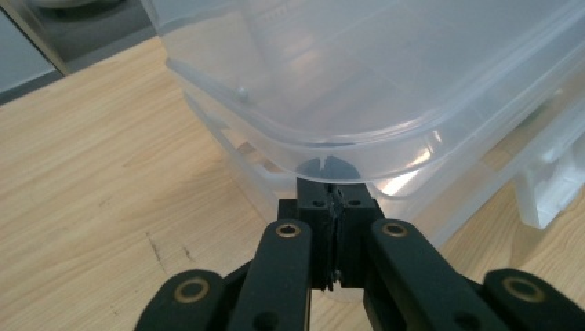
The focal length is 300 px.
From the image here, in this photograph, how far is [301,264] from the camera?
0.062 m

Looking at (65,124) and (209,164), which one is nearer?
(209,164)

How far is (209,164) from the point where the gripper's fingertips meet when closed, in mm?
198

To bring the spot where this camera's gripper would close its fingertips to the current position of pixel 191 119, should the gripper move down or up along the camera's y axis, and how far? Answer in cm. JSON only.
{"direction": "up", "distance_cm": 5.8}

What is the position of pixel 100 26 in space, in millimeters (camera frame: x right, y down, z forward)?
(-970, -699, 1494)

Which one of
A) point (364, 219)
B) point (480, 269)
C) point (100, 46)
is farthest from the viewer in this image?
point (100, 46)

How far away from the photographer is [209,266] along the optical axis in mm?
238

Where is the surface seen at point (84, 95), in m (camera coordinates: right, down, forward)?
(-0.247, -0.083, 0.353)

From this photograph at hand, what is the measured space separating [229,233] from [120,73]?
10.44 inches

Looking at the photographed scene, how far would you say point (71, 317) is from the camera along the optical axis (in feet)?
0.731

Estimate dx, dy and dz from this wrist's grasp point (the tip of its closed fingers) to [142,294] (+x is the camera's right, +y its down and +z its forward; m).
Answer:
(-0.125, 0.092, 0.116)

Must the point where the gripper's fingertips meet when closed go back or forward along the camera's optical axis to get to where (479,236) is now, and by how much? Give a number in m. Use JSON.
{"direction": "forward", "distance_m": 0.124}

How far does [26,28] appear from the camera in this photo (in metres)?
1.087

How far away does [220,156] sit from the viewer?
294 mm

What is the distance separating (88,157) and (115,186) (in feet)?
0.171

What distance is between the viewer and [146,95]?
346 millimetres

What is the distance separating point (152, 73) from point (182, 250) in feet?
0.774

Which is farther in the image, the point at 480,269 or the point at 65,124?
the point at 65,124

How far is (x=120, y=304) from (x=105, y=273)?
1.18 inches

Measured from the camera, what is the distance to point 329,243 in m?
0.084

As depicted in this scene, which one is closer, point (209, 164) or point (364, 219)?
point (364, 219)

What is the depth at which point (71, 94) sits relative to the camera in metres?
0.355

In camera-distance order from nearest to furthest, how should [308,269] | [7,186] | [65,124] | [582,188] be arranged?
[308,269] → [582,188] → [7,186] → [65,124]

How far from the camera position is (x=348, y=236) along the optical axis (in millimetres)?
83

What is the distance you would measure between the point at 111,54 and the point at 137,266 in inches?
57.38

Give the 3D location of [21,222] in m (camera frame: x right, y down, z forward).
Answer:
(-0.244, 0.051, 0.267)

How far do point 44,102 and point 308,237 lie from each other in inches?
16.36
